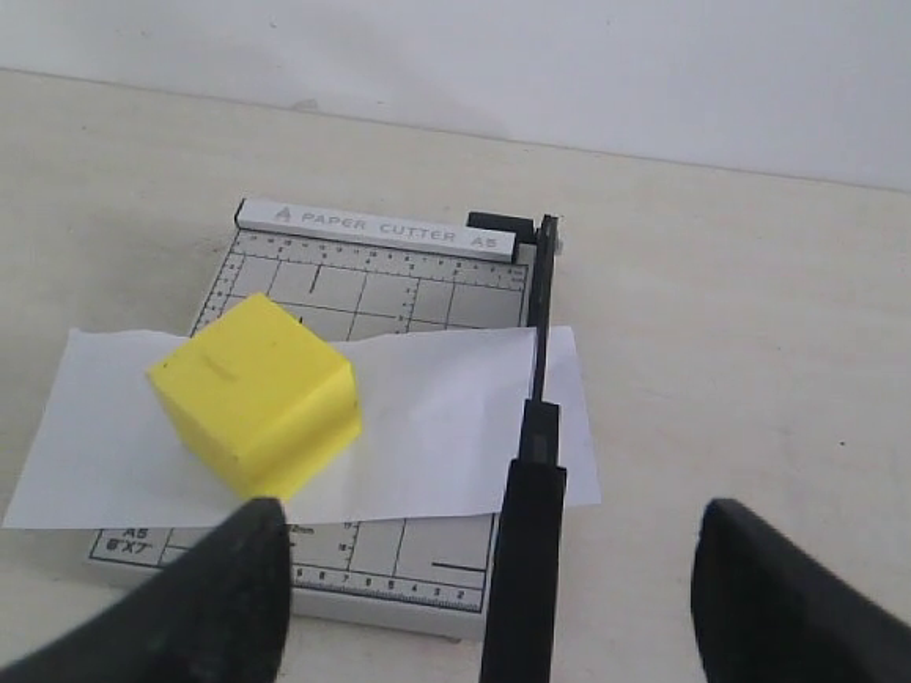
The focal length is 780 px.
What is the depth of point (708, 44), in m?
0.493
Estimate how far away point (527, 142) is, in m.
0.578
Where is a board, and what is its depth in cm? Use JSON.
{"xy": [414, 575], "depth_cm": 34.1}
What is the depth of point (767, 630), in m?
0.094
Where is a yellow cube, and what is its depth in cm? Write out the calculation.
Location: (257, 394)
Edges: (202, 330), (323, 467)
Span in pixels = sqrt((323 - 202)^2 + (467 - 330)^2) = 183 px
Real span ≈ 8.3 cm
Distance from the camera = focal length * real span / span in pixels = 780 * 8.3 / 183 = 35.4 cm
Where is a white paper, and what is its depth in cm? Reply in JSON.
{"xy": [442, 394], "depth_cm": 39.3}
